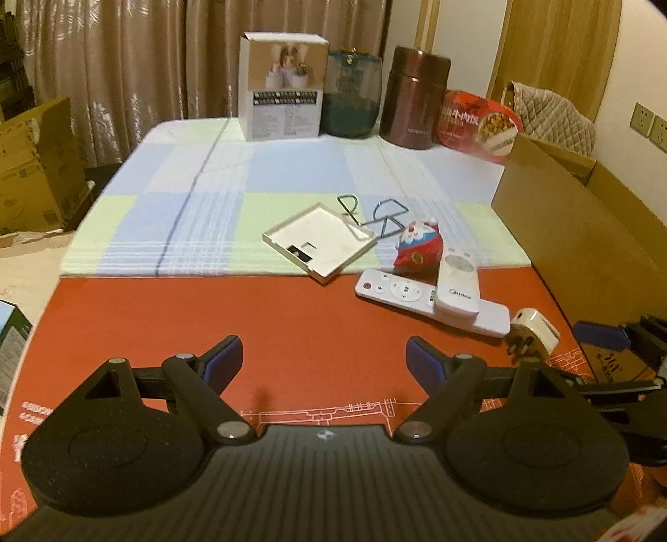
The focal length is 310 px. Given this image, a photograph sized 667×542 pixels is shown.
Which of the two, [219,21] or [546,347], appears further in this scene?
[219,21]

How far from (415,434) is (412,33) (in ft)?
4.05

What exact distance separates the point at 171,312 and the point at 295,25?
133.6 centimetres

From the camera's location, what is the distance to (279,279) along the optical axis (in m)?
0.29

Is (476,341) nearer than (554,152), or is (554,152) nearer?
(476,341)

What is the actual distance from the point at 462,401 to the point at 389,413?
0.485ft

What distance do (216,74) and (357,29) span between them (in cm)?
67.0

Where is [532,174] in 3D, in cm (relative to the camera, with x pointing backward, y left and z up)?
(-32.5, -26.8, 11.7)

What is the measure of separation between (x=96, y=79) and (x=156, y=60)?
1.067 ft

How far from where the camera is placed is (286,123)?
49.2cm

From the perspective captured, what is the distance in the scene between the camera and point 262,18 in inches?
40.19

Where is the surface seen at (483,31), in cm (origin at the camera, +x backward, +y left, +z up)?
(-55.1, -40.5, 59.8)

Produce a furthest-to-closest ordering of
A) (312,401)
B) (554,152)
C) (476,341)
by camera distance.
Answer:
(554,152)
(476,341)
(312,401)

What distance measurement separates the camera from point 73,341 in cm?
20.1

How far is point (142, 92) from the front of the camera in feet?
3.63

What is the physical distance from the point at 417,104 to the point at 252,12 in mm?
1074

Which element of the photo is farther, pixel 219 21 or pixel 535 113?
pixel 219 21

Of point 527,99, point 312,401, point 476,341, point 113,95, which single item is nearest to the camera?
point 312,401

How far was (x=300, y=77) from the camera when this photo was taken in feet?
1.45

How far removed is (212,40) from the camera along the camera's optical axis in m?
1.00

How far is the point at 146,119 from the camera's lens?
120.6 cm

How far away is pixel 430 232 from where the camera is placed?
28.6cm

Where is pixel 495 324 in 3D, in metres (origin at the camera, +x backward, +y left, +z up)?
(-0.240, -0.149, -0.052)
